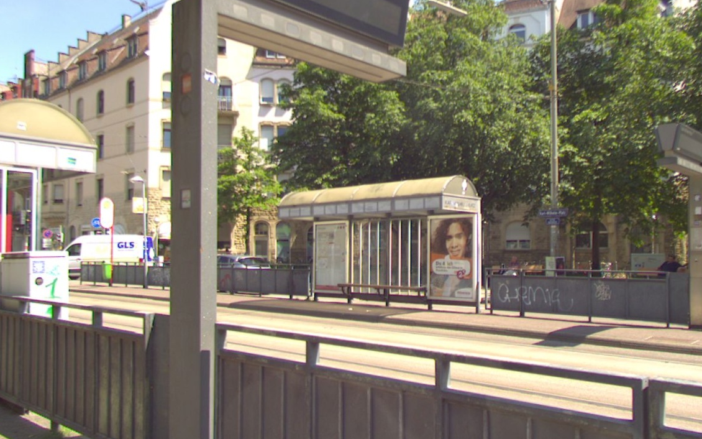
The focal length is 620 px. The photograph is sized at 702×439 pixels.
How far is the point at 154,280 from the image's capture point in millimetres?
22909

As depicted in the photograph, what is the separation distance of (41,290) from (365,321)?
27.7 ft

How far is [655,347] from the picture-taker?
29.3 feet

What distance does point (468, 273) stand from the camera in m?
13.4

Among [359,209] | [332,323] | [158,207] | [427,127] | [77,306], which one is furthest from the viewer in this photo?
[158,207]

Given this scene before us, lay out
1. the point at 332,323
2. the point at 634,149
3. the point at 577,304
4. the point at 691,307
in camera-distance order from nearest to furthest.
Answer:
the point at 691,307
the point at 577,304
the point at 332,323
the point at 634,149

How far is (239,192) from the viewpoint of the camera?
45810 mm

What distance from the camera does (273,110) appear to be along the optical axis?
4641 centimetres

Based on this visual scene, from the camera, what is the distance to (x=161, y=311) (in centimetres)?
1611

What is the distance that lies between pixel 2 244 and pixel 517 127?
18870 mm

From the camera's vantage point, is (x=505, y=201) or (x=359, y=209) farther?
(x=505, y=201)

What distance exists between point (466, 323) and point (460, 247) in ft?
8.37

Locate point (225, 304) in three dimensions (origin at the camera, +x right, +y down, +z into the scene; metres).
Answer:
(-3.35, 2.20, 16.60)

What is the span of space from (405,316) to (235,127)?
35.6m

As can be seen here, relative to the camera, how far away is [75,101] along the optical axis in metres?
53.3

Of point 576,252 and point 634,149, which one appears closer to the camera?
point 634,149

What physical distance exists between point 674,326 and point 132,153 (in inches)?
1642

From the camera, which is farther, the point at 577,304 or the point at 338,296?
the point at 338,296

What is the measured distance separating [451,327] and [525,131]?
41.4 feet

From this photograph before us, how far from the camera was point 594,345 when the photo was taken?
950 cm

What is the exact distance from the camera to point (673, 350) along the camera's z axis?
28.6ft

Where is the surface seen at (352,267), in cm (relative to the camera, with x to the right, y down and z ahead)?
(5, 122, 1599)

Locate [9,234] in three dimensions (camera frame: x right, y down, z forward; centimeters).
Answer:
(-377, 17, 696)
